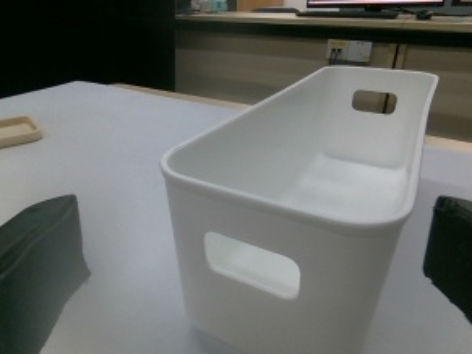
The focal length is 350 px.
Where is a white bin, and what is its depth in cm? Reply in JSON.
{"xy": [291, 184], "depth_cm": 31.4}
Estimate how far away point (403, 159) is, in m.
0.34
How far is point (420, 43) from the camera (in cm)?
99.3
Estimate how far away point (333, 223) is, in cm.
11.0
